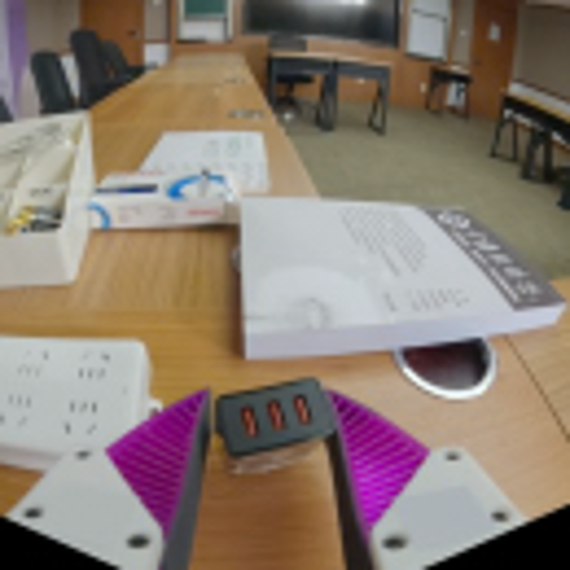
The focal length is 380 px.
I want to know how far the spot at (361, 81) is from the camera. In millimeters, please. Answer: I'd estimate 4790 mm.
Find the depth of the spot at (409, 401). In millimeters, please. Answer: The spot at (409, 401) sits about 232 mm away.
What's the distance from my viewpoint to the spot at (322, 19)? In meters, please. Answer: Its depth is about 4.252 m.
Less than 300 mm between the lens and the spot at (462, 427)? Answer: yes
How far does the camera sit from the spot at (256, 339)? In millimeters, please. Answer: Close to 242 mm.
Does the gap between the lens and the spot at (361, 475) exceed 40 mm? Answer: yes
